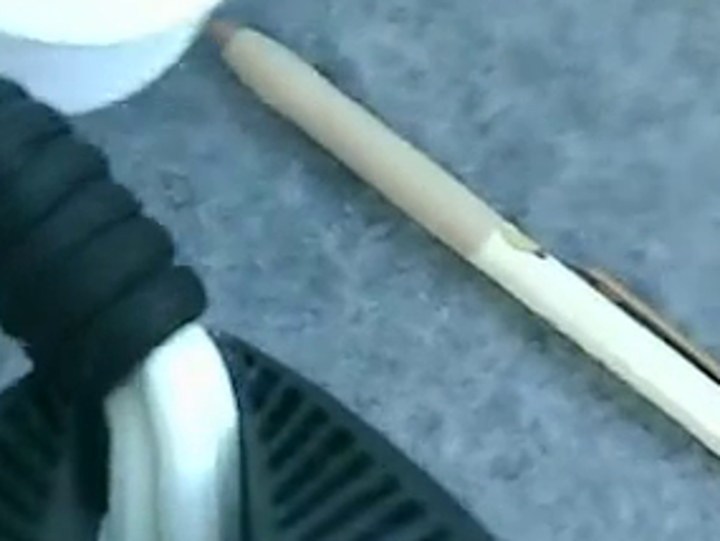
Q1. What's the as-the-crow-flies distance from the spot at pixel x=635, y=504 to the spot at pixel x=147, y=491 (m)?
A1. approximately 0.151 m

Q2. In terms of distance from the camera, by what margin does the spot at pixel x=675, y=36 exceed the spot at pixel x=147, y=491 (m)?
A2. approximately 0.131 m

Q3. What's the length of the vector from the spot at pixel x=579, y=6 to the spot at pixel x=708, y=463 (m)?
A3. approximately 0.096 m

